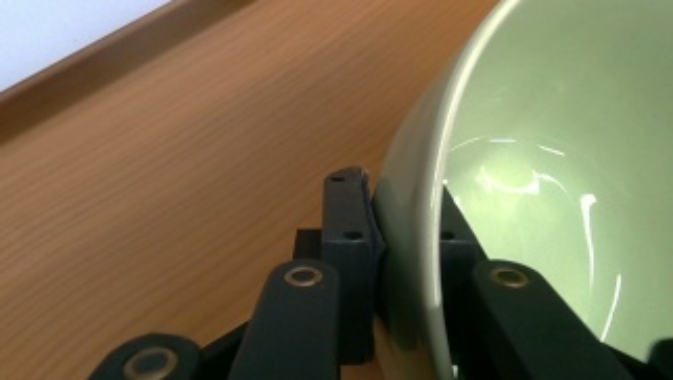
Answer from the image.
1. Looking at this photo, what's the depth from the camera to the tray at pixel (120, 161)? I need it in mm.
132 millimetres
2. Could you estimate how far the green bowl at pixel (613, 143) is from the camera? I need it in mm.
151 millimetres
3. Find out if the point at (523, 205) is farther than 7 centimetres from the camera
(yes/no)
yes
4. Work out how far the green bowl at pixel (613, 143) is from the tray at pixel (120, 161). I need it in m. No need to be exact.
0.16 metres
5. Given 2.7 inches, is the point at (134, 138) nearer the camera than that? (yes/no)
no
